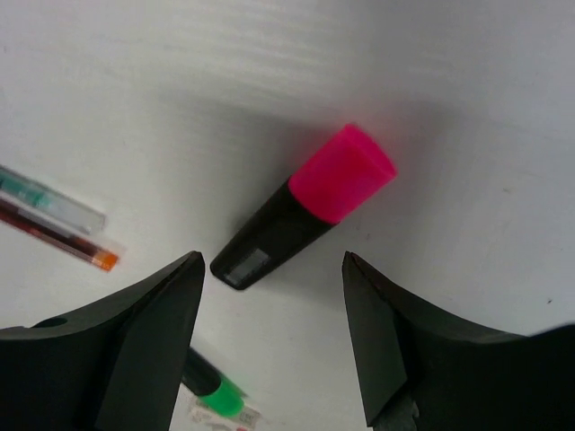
depth of the spot at pixel (41, 271)
In centimetres, please. Format: JSON
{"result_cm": 23.1}

Checking: how far is the spot at pixel (411, 74) from my camera right now? In centimetres, please. Format: JSON
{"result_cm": 11.4}

What's the camera's distance to the spot at pixel (224, 77)? In centimetres, please. Format: JSON
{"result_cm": 12.7}

Where along the depth axis is the spot at pixel (246, 299), counting from the camera? In centimetres, please. Format: JSON
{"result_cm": 20.5}

what's the real distance the spot at pixel (411, 74) to the spot at pixel (246, 299)
In centimetres, please. Format: JSON
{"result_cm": 14.6}

